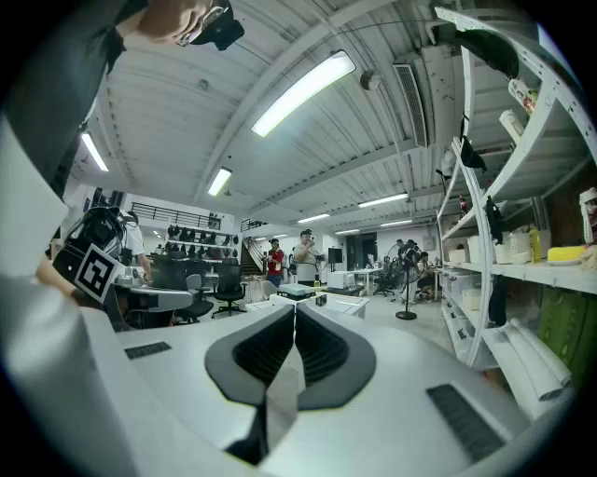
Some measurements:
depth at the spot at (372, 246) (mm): 4922
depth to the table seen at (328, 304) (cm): 99.5
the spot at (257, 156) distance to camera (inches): 91.6
